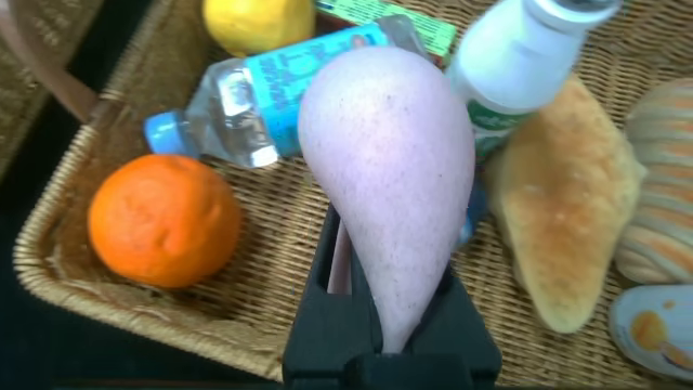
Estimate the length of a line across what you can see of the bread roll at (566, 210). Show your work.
Actual span: about 8.7 cm
Opposite edges: (515, 260), (631, 148)
Span in pixels = sqrt((631 - 515)^2 + (260 - 148)^2) = 161 px
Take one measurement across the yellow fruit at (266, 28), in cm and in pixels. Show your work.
Actual span: about 6.6 cm
Opposite edges: (207, 28), (313, 28)
Span in pixels = 313 - 207 = 106 px
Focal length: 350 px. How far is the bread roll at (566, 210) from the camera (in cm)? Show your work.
Distance from the camera = focal length * actual span / span in pixels = 350 * 8.7 / 161 = 18.9 cm
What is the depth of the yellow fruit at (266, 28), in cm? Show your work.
Distance from the camera = focal length * actual span / span in pixels = 350 * 6.6 / 106 = 21.8 cm
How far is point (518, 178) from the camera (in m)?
0.209
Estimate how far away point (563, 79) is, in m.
0.151
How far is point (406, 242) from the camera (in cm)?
8.2
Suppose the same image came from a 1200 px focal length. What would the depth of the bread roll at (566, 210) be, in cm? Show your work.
Distance from the camera = focal length * actual span / span in pixels = 1200 * 8.7 / 161 = 64.8 cm
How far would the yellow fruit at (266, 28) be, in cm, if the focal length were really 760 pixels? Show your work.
Distance from the camera = focal length * actual span / span in pixels = 760 * 6.6 / 106 = 47.3 cm
